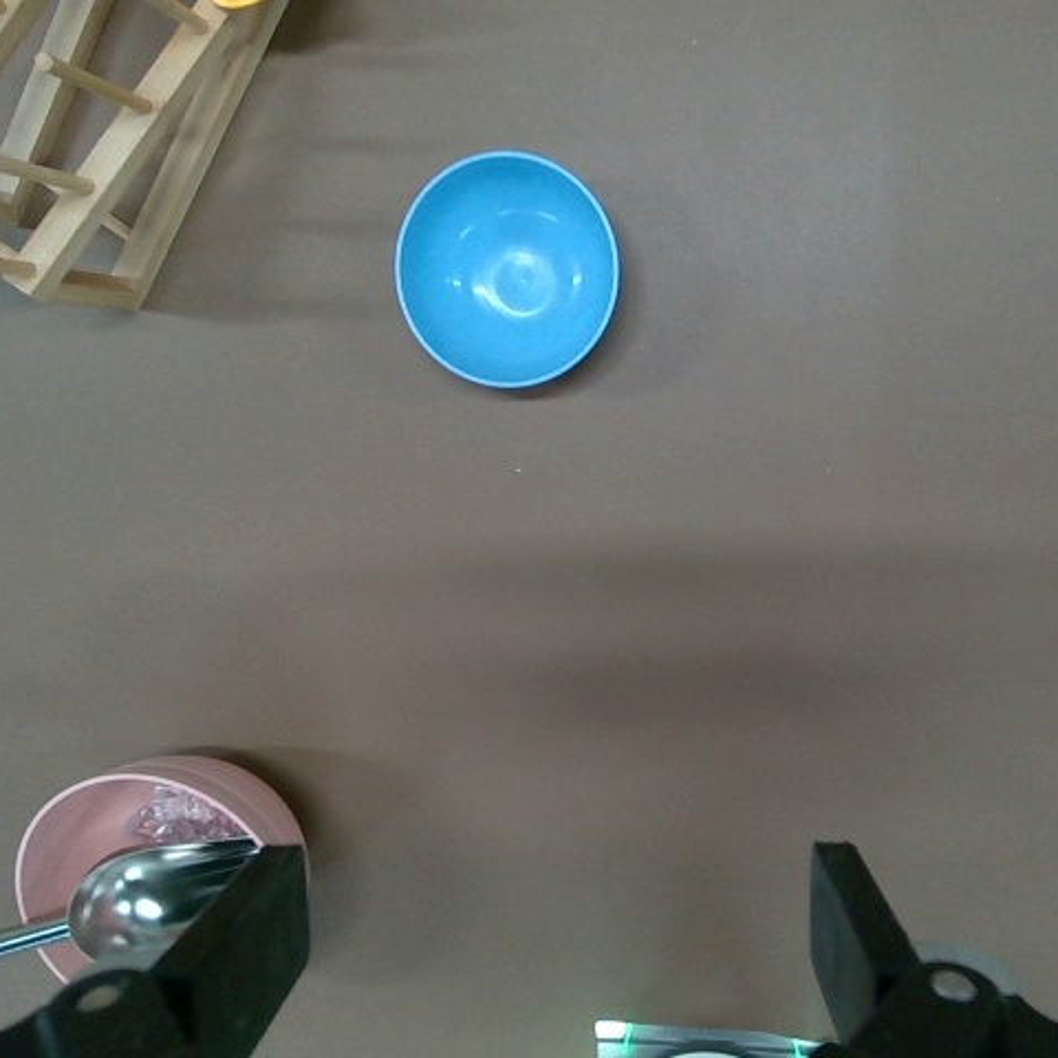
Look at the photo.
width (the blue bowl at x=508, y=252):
13 cm
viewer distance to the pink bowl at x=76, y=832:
61 cm
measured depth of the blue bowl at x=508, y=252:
53 cm
